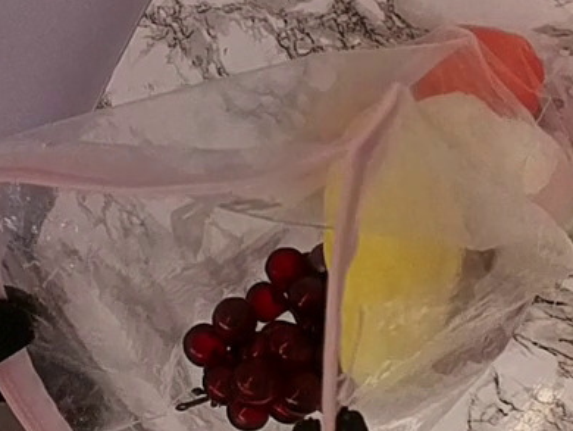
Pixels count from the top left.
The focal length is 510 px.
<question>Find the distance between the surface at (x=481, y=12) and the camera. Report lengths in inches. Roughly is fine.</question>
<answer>13 in</answer>
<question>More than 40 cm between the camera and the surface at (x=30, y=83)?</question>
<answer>yes</answer>
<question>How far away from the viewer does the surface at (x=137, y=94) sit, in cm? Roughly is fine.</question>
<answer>53 cm</answer>
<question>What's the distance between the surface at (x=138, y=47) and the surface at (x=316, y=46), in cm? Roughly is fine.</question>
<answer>25 cm</answer>
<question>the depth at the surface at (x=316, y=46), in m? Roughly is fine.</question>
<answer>0.40 m</answer>
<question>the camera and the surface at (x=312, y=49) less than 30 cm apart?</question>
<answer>no</answer>
